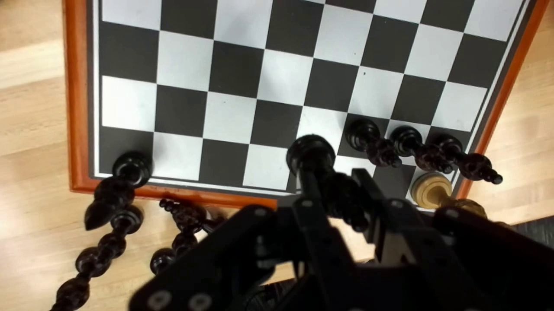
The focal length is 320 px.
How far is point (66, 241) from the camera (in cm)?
31.3
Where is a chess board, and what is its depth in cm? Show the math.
Location: (229, 112)
Edges: (88, 99), (496, 99)
Size in pixels = 496 - 88 = 408 px
True size ≈ 34.5 cm
Depth = focal length * true size / size in pixels = 320 * 34.5 / 408 = 27.1 cm
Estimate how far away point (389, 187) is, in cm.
30.4
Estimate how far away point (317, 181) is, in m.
0.16
